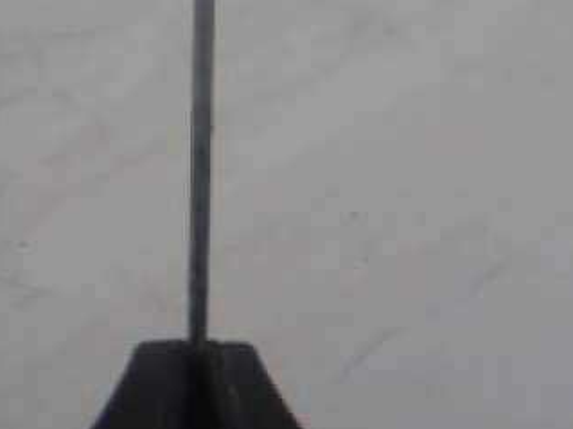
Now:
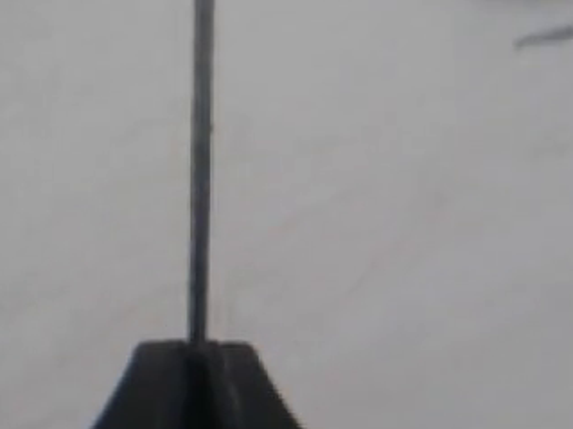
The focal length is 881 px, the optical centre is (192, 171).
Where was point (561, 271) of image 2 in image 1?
out of view
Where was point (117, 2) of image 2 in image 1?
out of view
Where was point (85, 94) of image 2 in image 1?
out of view
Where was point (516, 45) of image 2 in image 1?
out of view
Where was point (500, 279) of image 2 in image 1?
out of view
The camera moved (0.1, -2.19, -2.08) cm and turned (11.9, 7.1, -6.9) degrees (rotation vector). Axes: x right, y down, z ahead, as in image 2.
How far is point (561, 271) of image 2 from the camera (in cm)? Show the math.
Same point in image 1: out of view, so can't triangulate
Depth by eye ≈ 17.3 cm
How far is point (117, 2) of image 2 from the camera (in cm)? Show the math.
Same point in image 1: out of view, so can't triangulate
Depth by eye ≈ 17.5 cm
